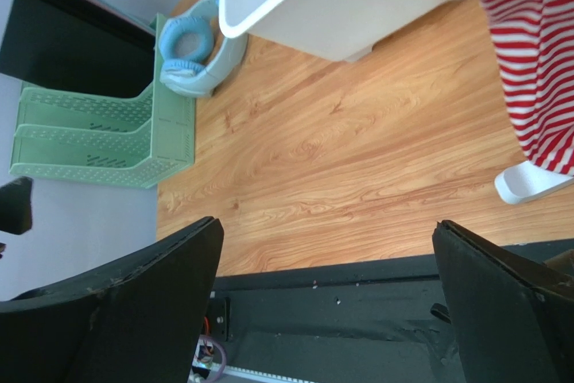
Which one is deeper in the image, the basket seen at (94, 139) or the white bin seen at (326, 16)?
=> basket
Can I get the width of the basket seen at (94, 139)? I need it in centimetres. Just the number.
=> 19.7
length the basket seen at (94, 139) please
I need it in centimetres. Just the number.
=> 36.6
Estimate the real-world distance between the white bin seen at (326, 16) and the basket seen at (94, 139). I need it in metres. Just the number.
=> 0.701
